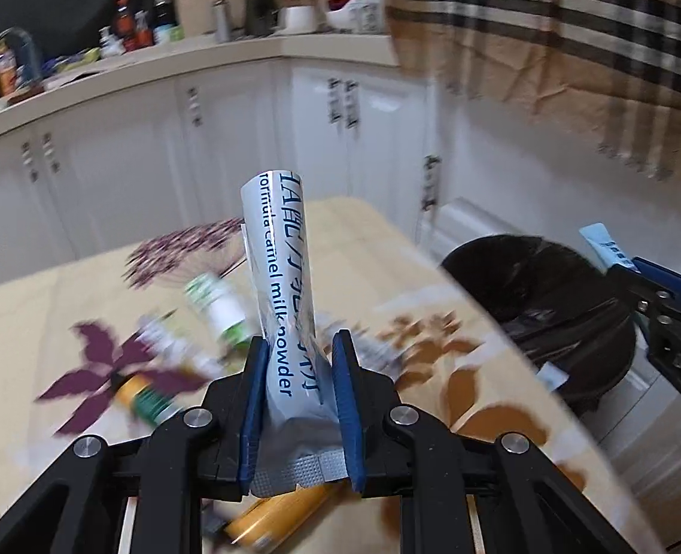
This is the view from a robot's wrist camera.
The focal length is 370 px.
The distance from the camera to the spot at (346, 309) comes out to 27.8 cm.
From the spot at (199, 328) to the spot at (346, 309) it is 11.3 cm.
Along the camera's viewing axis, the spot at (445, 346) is 24.7 cm out.
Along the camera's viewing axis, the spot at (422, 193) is 72.0 cm out.
